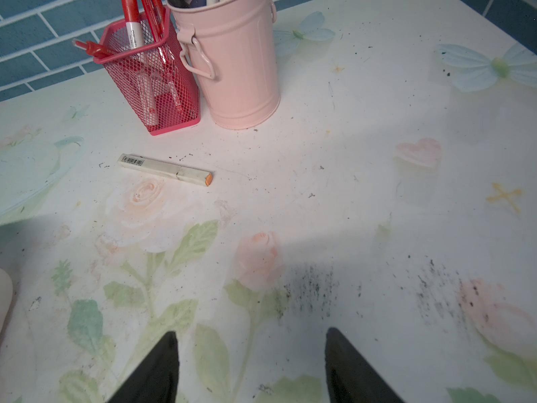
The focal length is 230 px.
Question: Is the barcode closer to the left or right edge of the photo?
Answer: Left.

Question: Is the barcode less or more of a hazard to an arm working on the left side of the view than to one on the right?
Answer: More.

